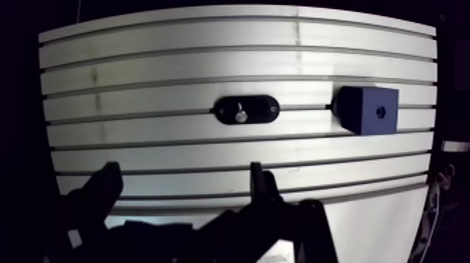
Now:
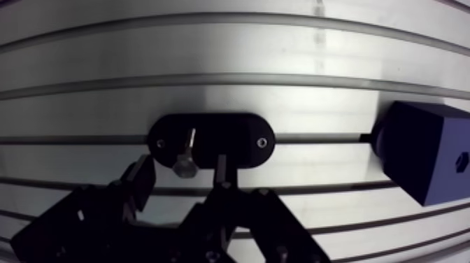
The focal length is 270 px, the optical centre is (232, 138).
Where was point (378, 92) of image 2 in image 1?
[332, 82]
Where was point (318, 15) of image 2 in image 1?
[298, 45]
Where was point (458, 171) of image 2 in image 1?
[379, 117]
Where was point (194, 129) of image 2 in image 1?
[239, 102]
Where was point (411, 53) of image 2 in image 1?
[351, 59]
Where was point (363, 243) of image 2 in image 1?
[337, 174]
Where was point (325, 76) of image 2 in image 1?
[302, 75]
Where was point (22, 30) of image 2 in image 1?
[127, 48]
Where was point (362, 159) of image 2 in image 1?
[327, 118]
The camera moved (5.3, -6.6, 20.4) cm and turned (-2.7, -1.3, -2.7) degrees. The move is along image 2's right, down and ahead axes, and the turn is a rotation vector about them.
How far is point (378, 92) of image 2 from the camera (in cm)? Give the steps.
Match in image 1: (332, 82)
Lens distortion: too large to triangulate
Depth by eye ≈ 21.6 cm
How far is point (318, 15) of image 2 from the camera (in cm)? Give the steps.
Match in image 1: (298, 45)
Lens distortion: too large to triangulate
Depth by eye ≈ 19.5 cm
